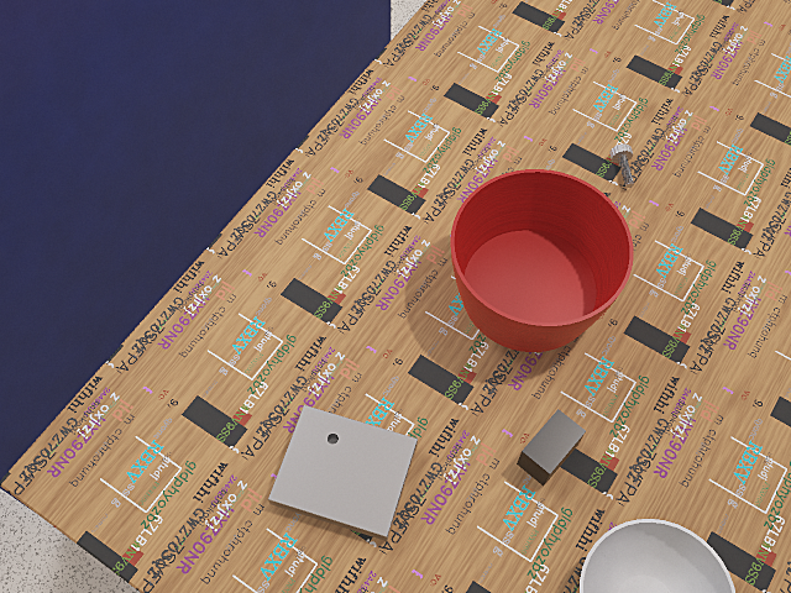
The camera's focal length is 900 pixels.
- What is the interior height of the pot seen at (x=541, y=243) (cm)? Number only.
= 9
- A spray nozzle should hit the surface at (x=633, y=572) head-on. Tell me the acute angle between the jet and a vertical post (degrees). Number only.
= 6
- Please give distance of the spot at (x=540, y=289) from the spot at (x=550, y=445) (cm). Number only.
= 18
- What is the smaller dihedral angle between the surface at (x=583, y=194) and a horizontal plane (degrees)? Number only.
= 84
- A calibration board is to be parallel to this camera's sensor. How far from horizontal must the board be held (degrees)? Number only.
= 28
